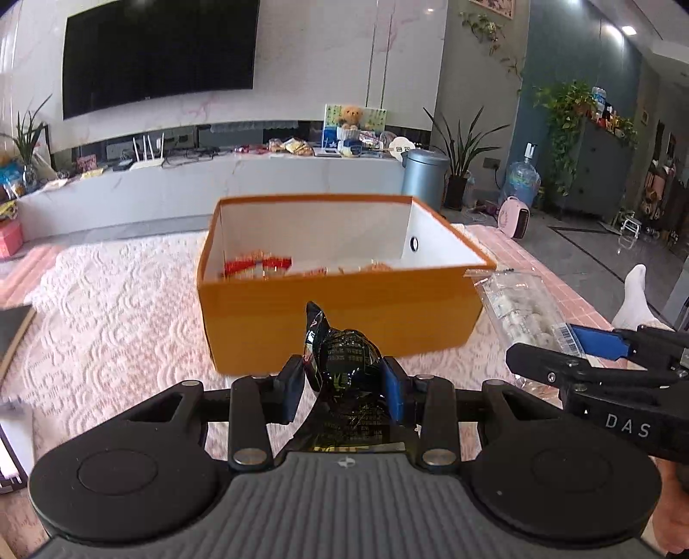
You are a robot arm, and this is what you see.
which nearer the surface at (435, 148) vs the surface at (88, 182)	the surface at (88, 182)
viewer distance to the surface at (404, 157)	1.72 m
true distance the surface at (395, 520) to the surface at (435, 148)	2.32 m
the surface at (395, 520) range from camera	0.05 m
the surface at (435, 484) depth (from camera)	0.05 m
